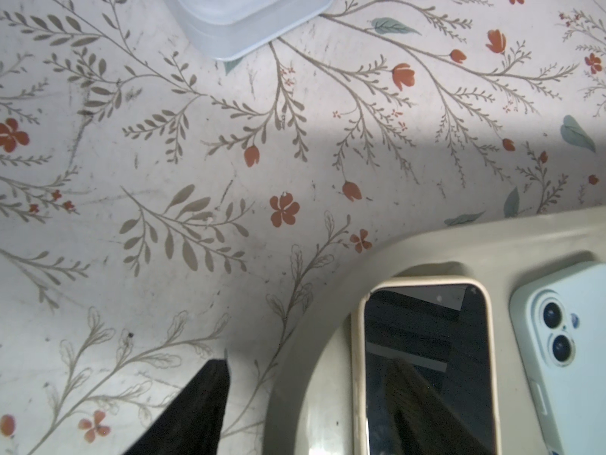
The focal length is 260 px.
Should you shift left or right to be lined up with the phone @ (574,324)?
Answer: right
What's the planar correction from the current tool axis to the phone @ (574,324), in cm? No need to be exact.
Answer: 16 to the right and 3 down
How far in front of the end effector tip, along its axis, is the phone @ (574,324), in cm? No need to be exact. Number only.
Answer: 5
